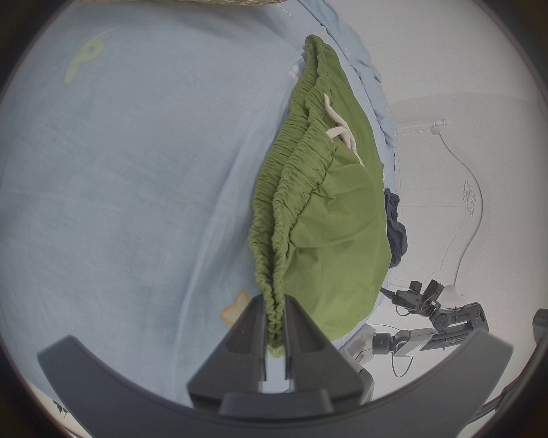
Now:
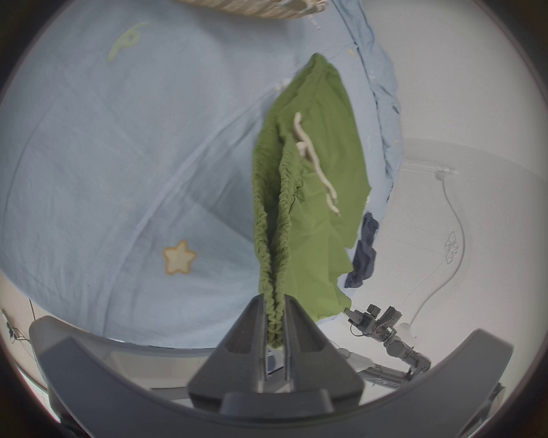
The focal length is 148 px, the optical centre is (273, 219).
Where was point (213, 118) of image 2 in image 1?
[240, 122]
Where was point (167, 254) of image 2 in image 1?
[233, 322]
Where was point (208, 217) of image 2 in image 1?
hidden
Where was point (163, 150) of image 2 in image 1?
[184, 181]
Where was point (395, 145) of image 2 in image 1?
[388, 113]
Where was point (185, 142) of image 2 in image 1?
[214, 161]
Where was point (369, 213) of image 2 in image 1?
[387, 189]
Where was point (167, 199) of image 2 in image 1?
[213, 252]
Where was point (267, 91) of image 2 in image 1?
[284, 81]
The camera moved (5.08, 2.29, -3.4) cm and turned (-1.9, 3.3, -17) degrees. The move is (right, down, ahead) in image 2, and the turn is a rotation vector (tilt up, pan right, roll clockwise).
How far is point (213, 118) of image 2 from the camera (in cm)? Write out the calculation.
Match in image 1: (240, 122)
Lens distortion: too large to triangulate
Estimated depth ≈ 11.9 cm
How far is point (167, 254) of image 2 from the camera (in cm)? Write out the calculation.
Match in image 1: (233, 322)
Lens distortion: too large to triangulate
Estimated depth ≈ 12.4 cm
